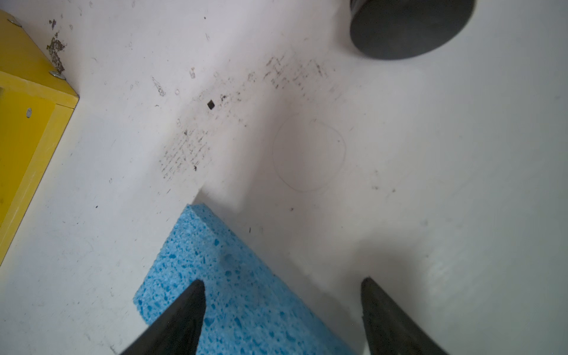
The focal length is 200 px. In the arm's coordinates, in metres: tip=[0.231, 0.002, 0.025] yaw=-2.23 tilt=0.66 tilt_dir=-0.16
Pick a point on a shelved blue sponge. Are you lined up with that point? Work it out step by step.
Shelved blue sponge: at (259, 321)
Where the gripper would land, going straight down: (292, 274)
Offset right in the picture ≈ -0.014 m
Offset up in the picture ≈ -0.018 m
Picture right, in the arm's axes = (cos(yaw), sin(yaw)) = (cos(-2.23), sin(-2.23)) = (-0.612, -0.790)
Picture up, in the arm's axes = (-sin(yaw), cos(yaw)) = (0.790, -0.612)
Move = offset right × picture right + offset up × picture up = -0.014 × (-0.612, -0.790) + (-0.018) × (0.790, -0.612) = (-0.006, 0.022) m
New position = tip + move = (0.231, 0.002) + (-0.006, 0.022) = (0.225, 0.024) m
Distance to move = √((-0.006)² + 0.022²) = 0.023 m
Lined up (within 0.02 m)? 0.023 ≥ 0.02, so no
